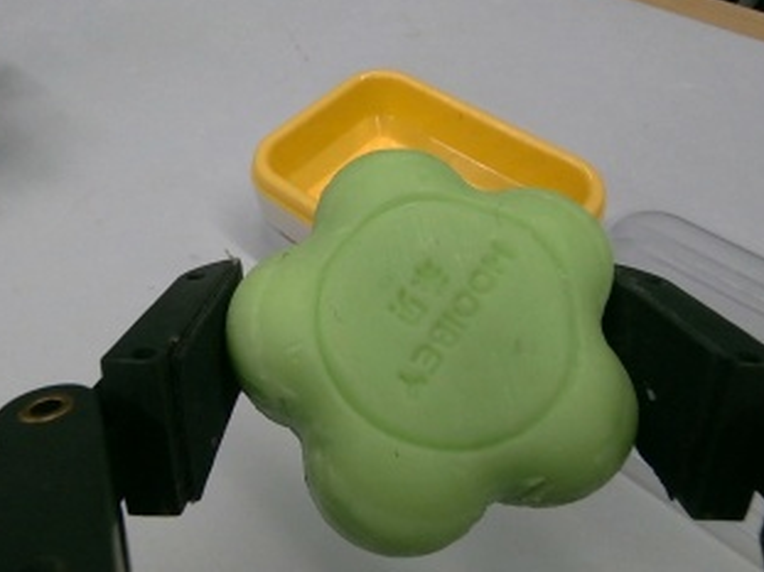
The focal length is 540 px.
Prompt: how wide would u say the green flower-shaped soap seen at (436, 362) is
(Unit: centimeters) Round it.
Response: 6 cm

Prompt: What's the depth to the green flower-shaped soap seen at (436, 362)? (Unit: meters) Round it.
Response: 0.07 m

